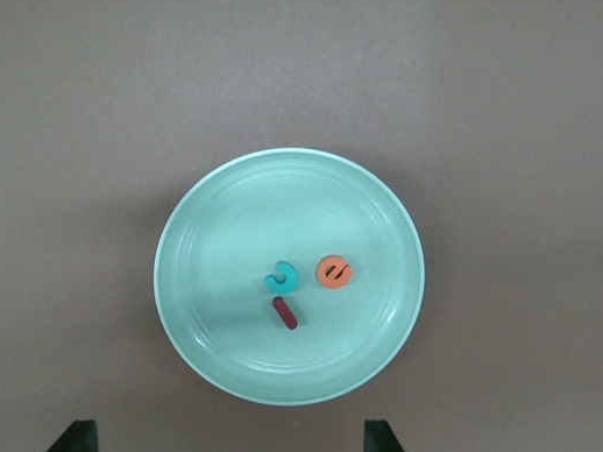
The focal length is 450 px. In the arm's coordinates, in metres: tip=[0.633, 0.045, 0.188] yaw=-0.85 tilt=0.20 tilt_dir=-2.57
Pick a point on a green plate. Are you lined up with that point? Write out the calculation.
Green plate: at (221, 242)
Spot straight below the gripper: (254, 270)
Offset right in the picture ≈ -0.023 m
Offset up in the picture ≈ 0.022 m
Picture right, in the arm's axes = (cos(yaw), sin(yaw)) = (cos(-0.85), sin(-0.85)) = (0.660, -0.751)
Picture up, in the arm's axes = (-sin(yaw), cos(yaw)) = (0.751, 0.660)
Move = offset right × picture right + offset up × picture up = -0.023 × (0.660, -0.751) + 0.022 × (0.751, 0.660) = (0.001, 0.032) m
Goal = tip + move = (0.633, 0.045) + (0.001, 0.032) = (0.634, 0.077) m
Distance to move = √(0.001² + 0.032²) = 0.032 m
Lined up (within 0.02 m)? 0.032 ≥ 0.02, so no
